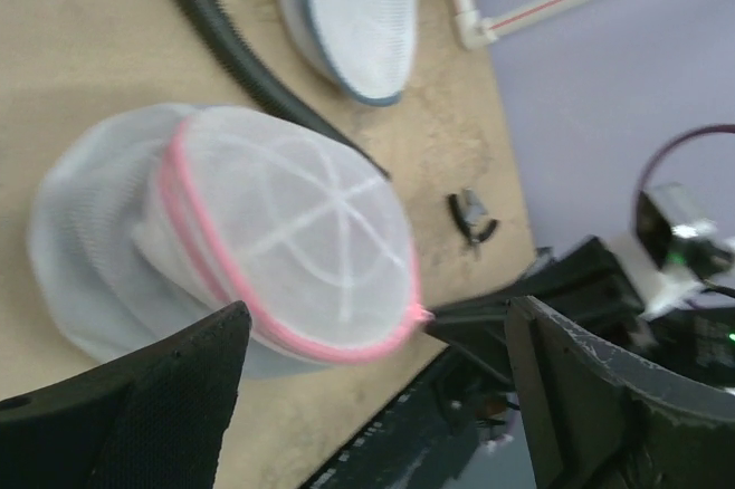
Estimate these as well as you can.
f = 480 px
### Find the left/right offset of the bag at (288, 222) relative to the tips of the gripper. No need to be exact.
left: 2 inches

### Tell me the along-axis distance from the gripper's tips to the bag at (288, 222). No need to be exact.
3 inches

